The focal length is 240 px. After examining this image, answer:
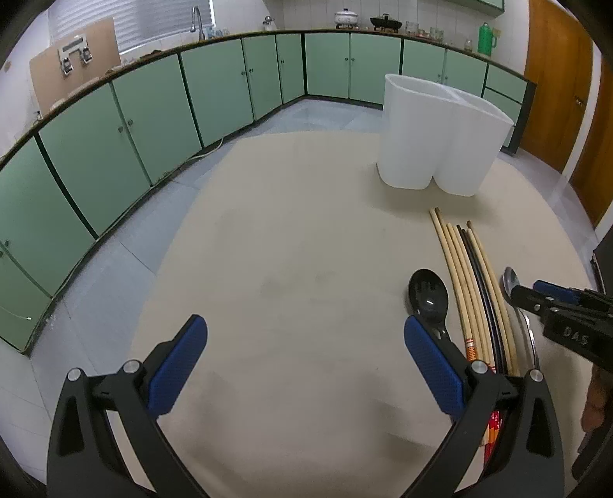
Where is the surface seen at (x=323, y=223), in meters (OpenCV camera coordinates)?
(0.016, -0.025, 0.234)

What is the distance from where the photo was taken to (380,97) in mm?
1805

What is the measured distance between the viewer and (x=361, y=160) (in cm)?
30.6

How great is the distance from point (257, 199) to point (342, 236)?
107mm

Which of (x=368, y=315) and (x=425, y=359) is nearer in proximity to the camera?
(x=425, y=359)

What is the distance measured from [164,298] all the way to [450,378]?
0.710ft

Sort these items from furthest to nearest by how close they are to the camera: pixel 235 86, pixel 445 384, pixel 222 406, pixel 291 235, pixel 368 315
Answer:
pixel 235 86, pixel 291 235, pixel 368 315, pixel 222 406, pixel 445 384

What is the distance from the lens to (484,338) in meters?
0.145

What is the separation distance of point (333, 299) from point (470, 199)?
0.230m

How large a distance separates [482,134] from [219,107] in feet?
5.152

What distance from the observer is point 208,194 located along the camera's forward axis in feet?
0.913

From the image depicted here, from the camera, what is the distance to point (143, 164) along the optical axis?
3.347 ft

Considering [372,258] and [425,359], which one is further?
[372,258]

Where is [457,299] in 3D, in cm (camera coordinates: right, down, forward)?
(13.0, 4.3, 17.3)

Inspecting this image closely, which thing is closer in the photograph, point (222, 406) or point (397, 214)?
point (222, 406)

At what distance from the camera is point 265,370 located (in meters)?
0.149

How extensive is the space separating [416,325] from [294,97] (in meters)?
2.382

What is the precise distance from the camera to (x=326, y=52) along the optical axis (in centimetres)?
166.0

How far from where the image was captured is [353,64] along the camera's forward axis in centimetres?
165.4

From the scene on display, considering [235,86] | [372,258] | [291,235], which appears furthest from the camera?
[235,86]

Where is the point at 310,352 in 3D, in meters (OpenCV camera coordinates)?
(0.003, 0.072, 0.156)

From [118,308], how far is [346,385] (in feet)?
3.282

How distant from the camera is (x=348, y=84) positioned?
6.059 feet
